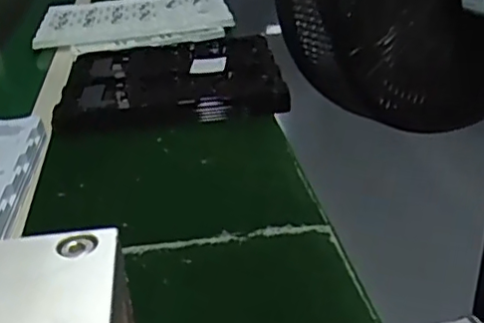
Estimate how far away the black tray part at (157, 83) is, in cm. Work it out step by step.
Opposite edges: (53, 111), (287, 86)
True size ≈ 35.4 cm
Apparent size = √((287 − 53)² + (111 − 86)²) = 235 px
Focal length ≈ 630 px
Depth = focal length × true size / apparent size = 630 × 35.4 / 235 = 94.9 cm
